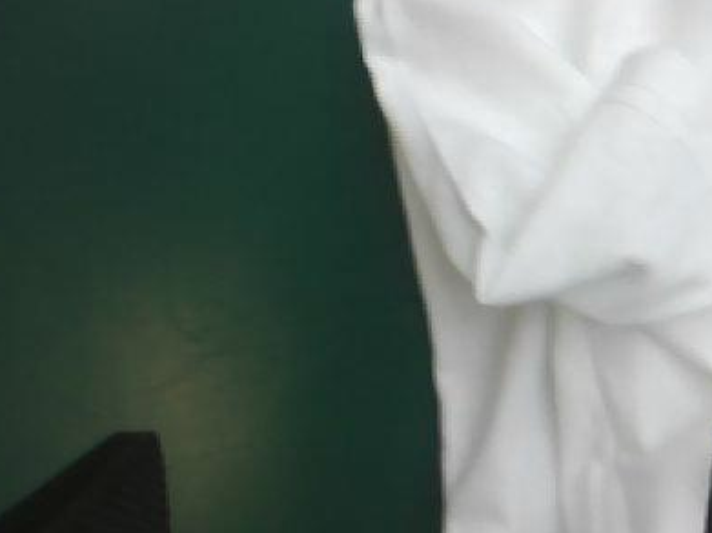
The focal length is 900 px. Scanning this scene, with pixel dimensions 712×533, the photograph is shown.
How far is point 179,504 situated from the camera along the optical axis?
0.29 m

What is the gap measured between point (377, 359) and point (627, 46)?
0.12 meters

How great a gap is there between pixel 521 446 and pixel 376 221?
0.267 feet

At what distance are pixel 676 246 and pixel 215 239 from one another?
0.462 feet

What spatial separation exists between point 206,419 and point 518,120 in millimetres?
135

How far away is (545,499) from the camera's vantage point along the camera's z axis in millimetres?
265

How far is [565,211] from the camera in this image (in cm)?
21.9

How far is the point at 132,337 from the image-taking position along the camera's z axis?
11.55 inches

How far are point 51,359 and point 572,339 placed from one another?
0.539 feet

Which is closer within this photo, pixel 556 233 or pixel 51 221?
pixel 556 233

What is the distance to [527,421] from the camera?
0.26 m

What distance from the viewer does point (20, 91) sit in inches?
11.77

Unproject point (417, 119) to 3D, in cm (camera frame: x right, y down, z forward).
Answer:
(1.7, -4.0, 24.2)

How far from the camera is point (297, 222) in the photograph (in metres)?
0.28

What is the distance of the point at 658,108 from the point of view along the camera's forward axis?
22.6 centimetres

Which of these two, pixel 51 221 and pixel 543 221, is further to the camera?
pixel 51 221

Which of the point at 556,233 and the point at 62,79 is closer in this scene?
the point at 556,233

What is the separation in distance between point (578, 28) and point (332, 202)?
90mm

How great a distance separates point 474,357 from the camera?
267 millimetres

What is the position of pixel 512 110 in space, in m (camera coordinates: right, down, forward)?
(0.042, -0.043, 0.241)

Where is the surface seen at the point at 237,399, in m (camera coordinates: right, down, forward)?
(-0.037, 0.042, 0.287)
